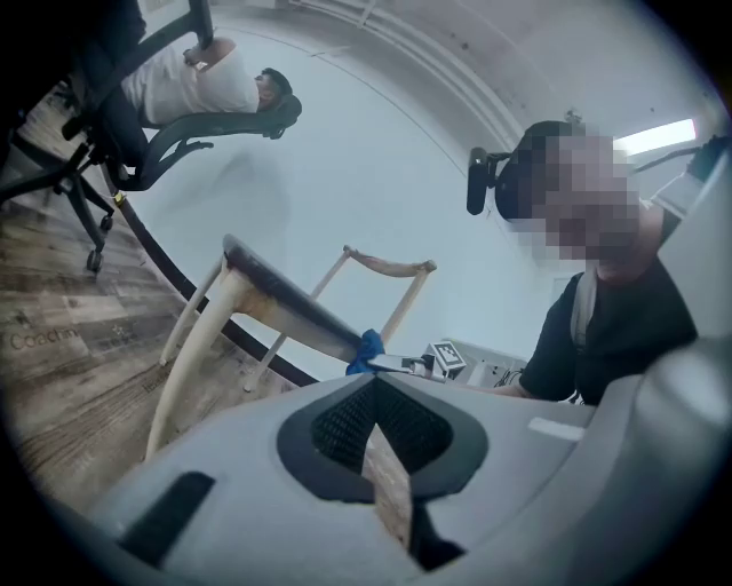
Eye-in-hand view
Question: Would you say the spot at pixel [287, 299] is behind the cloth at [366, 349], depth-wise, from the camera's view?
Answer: no

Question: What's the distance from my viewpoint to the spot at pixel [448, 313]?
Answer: Estimated at 1.220 metres.

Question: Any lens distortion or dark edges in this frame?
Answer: Yes, fisheye distortion with dark corners.

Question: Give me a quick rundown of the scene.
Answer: A wide fisheye view of a room with a wood-look floor and a pale wall, with a grey and black gripper in the foreground. A wooden chair stands near the middle, with a blue item by its edge. One person with a pixelated face is on the right, and another sits in an office chair at the upper left.

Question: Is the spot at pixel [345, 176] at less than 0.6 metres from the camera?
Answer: no

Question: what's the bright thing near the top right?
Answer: It's a lit strip light.

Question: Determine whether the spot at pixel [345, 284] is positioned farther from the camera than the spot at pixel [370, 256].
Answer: yes

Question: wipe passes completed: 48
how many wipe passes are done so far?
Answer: 48 wipe passes are done.

